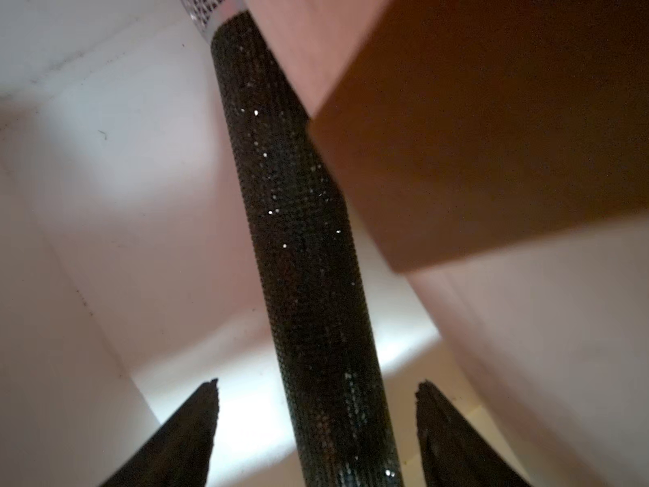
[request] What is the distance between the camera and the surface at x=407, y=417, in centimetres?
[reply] 16.1 cm
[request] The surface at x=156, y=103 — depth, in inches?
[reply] 5.0 in
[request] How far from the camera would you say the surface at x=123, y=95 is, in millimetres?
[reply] 124 mm
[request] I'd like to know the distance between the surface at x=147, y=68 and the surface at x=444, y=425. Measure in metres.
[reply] 0.175 m
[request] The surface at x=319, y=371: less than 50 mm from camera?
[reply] no
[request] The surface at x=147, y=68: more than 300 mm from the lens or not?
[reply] no
